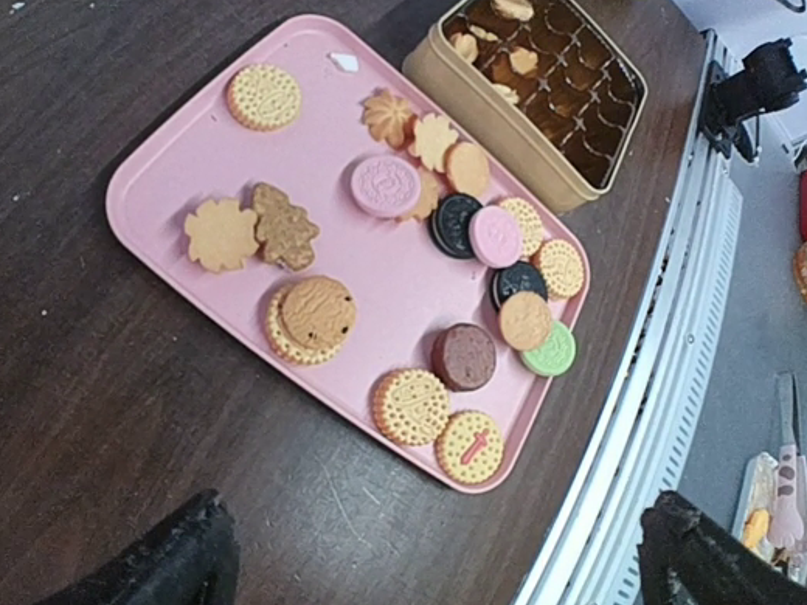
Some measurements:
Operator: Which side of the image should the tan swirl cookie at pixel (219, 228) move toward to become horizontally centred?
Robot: right
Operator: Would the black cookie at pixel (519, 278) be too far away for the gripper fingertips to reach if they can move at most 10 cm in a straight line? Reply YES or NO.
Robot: YES
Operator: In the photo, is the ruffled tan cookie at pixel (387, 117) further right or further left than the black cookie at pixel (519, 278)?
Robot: left
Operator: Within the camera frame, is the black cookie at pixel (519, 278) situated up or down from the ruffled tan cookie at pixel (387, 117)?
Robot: down
